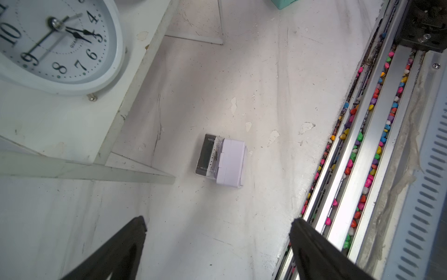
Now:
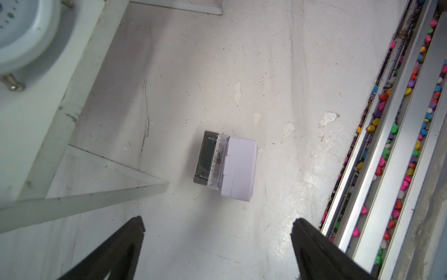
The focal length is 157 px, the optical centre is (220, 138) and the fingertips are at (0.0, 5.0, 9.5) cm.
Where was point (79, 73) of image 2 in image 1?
[129, 91]
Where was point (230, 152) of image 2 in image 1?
[224, 150]
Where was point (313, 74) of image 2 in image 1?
[294, 92]
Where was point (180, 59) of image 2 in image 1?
[188, 78]
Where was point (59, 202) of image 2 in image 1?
[111, 170]
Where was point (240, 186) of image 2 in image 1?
[231, 176]
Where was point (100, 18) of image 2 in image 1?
[143, 59]
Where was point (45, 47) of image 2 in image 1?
[114, 77]
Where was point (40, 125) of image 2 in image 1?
[106, 121]
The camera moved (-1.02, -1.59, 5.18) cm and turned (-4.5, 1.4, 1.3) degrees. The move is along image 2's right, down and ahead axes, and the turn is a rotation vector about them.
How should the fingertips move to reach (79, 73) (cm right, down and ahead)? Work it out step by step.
Match in image 1: (129, 91)
Lens distortion: small
Corrected for the turn = (129, 91) rotated by (4.5, -1.4, -1.3) degrees = (120, 79)
Disparity in x = 120 - 79 = 41 px
Pixels from centre = 120 - 220 = -100 px
Depth = (focal length * move right - pixels from centre * move ahead) / disparity = (157 * (-1.02) - (-100) * 5.18) / 41 = (-160.14 - (-518)) / 41 = 357.86 / 41 = 8.7 cm
Right of the camera: about -7.8 cm
Down from the camera: about -3.4 cm
From the fingertips = (right, down, depth) - fingertips = (-7.8, -3.4, 8.7) - (0.0, 5.0, 9.5) = (-7.8, -8.4, -0.8) cm
If I closed now, would that point be between the fingertips? no
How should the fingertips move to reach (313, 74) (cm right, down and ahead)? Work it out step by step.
Match in image 1: (294, 92)
Lens distortion: small
Corrected for the turn = (294, 92) rotated by (4.5, -1.4, -1.3) degrees = (290, 77)
Disparity in x = 290 - 313 = -23 px
Pixels from centre = 290 - 220 = 70 px
Depth = (focal length * move right - pixels from centre * move ahead) / disparity = (157 * (-1.02) - 70 * 5.18) / (-23) = (-160.14 - 362.6) / (-23) = -522.74 / (-23) = 22.7 cm
Right of the camera: about 13.5 cm
Down from the camera: about -8.7 cm
From the fingertips = (right, down, depth) - fingertips = (13.5, -8.7, 22.7) - (0.0, 5.0, 9.5) = (13.5, -13.7, 13.2) cm
If I closed now, would that point be between the fingertips? no
